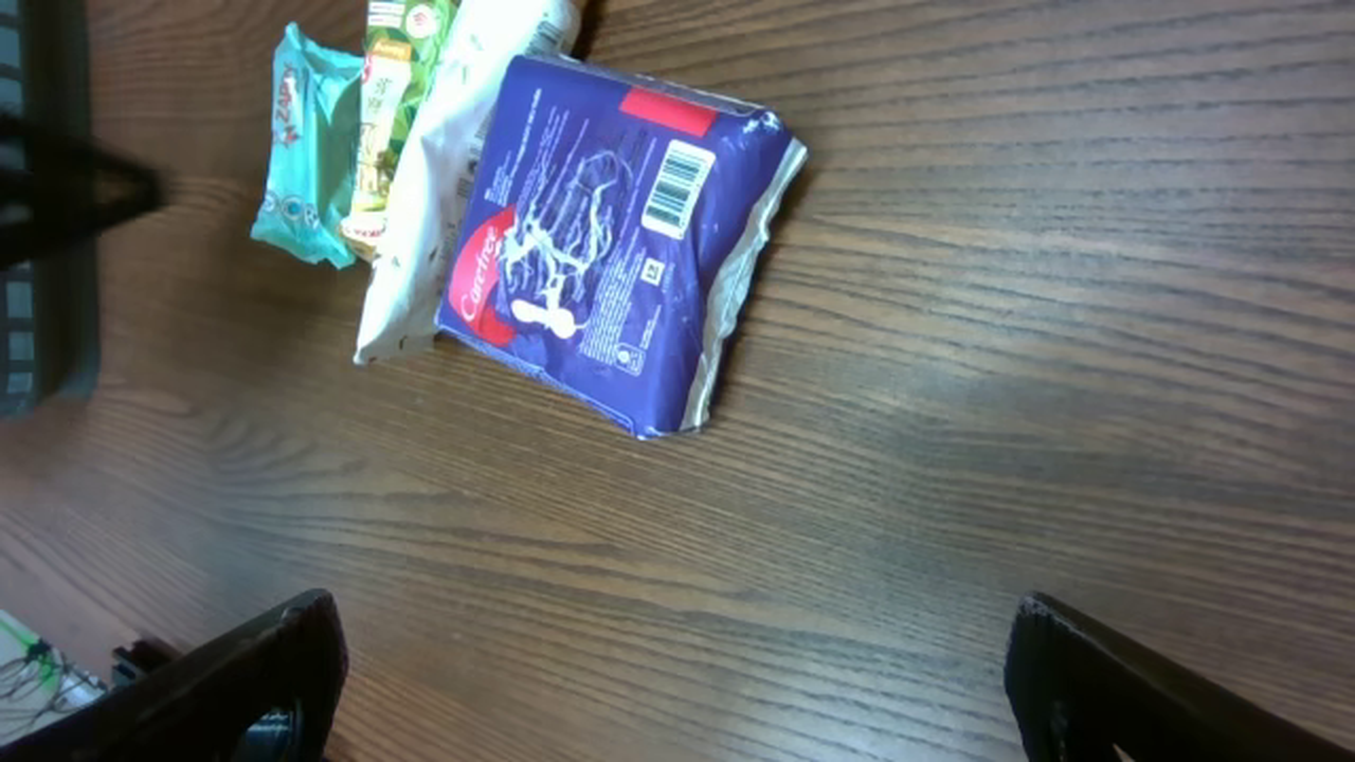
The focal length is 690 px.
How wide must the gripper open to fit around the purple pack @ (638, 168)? 122 mm
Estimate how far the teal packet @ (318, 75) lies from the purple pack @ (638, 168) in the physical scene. 228 mm
